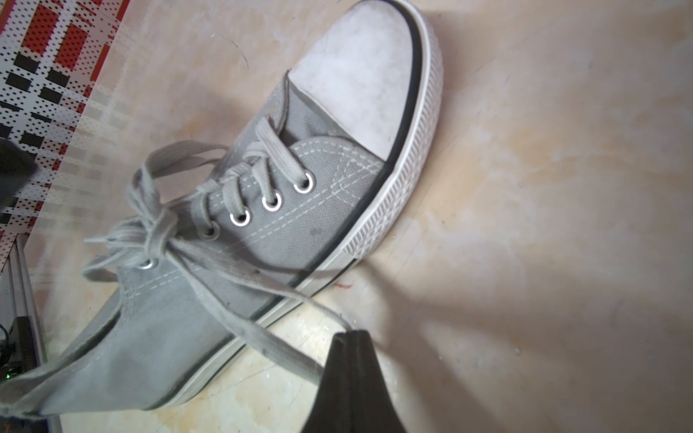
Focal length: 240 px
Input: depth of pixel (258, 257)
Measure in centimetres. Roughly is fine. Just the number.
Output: 11
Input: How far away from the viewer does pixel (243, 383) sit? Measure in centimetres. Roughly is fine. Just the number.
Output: 14
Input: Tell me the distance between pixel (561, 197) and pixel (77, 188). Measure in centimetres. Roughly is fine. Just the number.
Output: 54
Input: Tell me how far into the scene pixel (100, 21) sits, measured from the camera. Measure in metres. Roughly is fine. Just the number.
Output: 0.44
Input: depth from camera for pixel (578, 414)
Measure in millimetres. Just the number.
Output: 79
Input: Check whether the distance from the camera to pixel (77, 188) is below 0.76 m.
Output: yes
